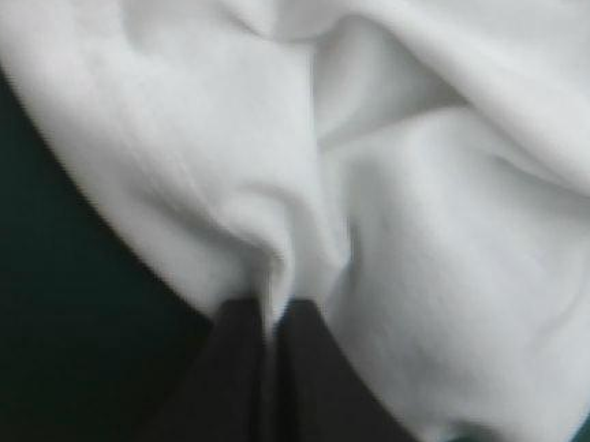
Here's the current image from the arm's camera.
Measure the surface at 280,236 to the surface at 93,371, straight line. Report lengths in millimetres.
It's about 38 mm.
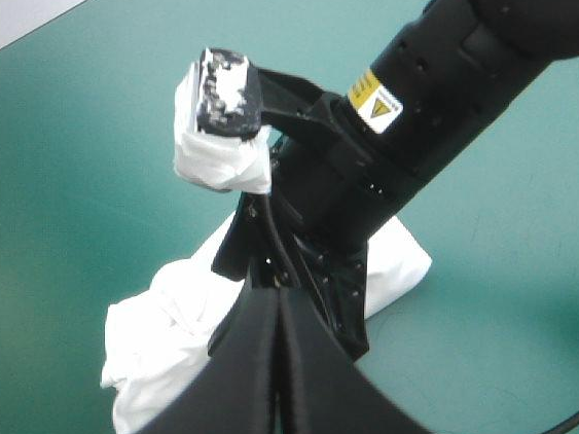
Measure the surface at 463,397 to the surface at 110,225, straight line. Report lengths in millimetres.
It's about 331 mm.
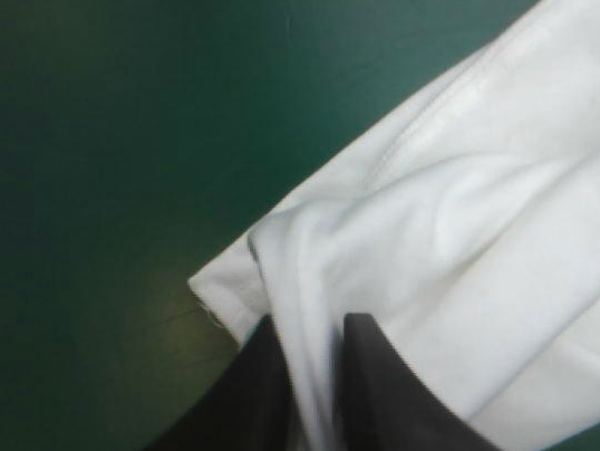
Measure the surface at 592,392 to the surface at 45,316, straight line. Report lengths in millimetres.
It's about 203 mm.
